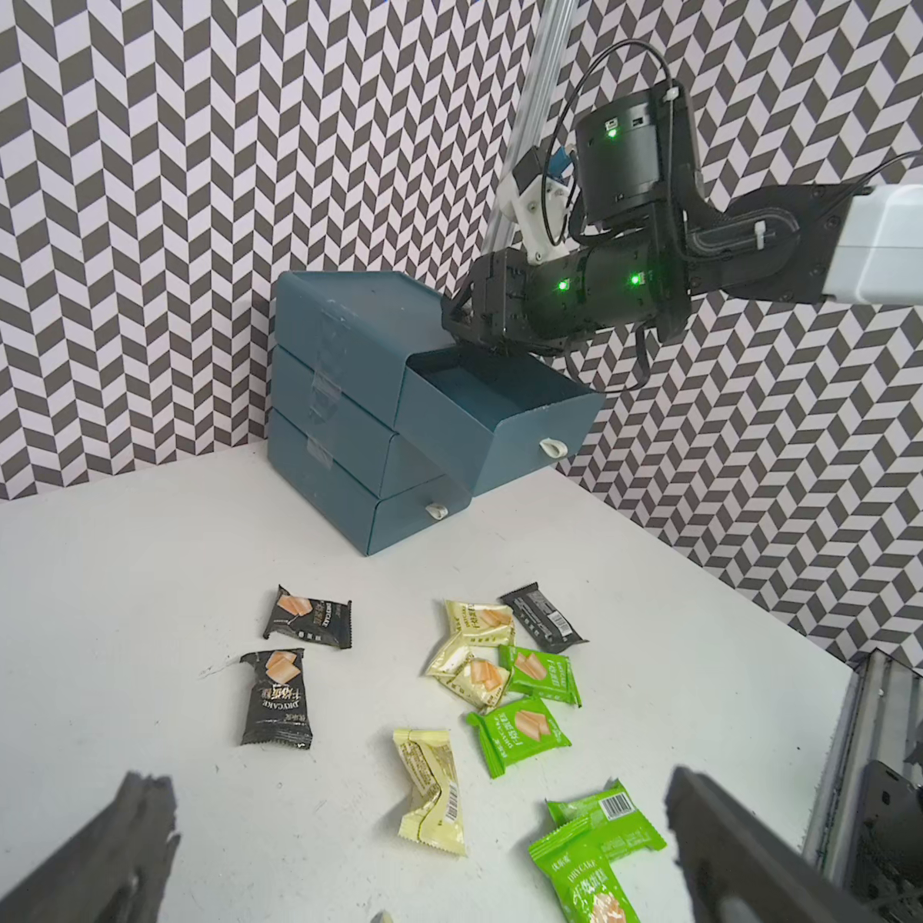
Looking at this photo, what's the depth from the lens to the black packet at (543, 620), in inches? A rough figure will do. 22
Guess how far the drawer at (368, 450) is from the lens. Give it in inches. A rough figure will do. 20
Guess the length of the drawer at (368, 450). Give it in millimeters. 205
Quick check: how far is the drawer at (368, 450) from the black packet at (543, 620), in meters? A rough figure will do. 0.25
